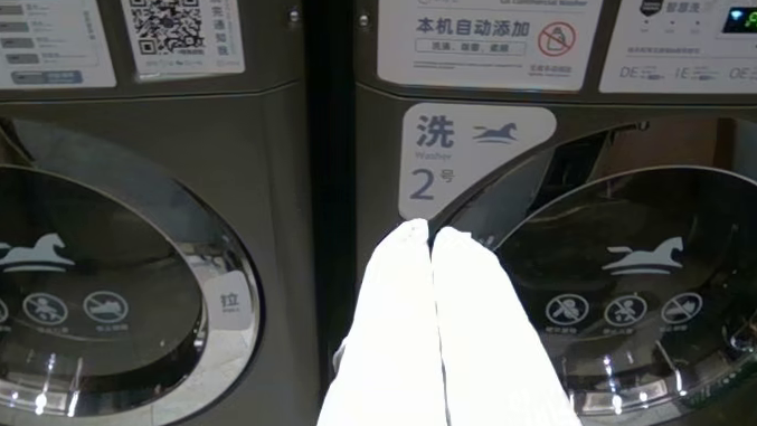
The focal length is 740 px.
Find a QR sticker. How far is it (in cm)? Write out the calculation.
Position in the image: (180, 16)
Edges: (129, 30), (239, 27)
Span in the image = √((239 − 129)² + (30 − 27)²) = 110 px
Real span ≈ 9.8 cm
Distance from the camera = focal length × real span / span in the image = 740 × 9.8 / 110 = 65.9 cm
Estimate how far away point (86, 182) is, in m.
0.79
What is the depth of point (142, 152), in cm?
75.8
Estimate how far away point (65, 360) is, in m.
1.01
